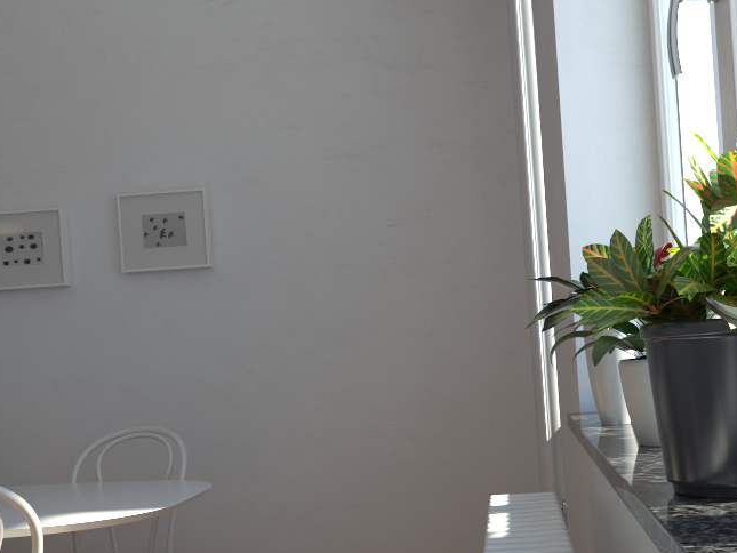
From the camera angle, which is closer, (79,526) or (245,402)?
(79,526)

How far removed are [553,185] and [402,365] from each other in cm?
94

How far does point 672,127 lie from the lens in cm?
227

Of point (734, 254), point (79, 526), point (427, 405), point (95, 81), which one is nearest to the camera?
point (734, 254)

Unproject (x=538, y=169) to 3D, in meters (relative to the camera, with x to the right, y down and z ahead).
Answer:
(0.39, -0.24, 2.29)

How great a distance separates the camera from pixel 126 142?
3687mm

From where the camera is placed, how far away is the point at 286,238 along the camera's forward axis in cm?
359

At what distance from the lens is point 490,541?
65.5 inches

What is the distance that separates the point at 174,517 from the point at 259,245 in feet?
3.32

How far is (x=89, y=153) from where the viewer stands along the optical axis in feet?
12.2

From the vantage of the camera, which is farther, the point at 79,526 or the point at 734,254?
the point at 79,526

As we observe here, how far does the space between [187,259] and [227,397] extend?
496mm

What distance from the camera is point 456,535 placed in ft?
11.3

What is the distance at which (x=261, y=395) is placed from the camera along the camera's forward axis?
11.7 ft

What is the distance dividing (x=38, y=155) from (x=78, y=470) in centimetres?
117

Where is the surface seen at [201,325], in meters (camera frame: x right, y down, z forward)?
(-0.58, 0.17, 3.61)

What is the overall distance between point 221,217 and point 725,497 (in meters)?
2.81

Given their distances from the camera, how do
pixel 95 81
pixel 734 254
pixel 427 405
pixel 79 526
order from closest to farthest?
pixel 734 254
pixel 79 526
pixel 427 405
pixel 95 81

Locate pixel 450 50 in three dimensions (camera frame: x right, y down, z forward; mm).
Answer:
(287, -778, 3551)

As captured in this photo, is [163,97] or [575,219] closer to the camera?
[575,219]

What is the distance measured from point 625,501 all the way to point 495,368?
2.28 meters

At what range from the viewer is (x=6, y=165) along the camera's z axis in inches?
147

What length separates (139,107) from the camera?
3.69 metres
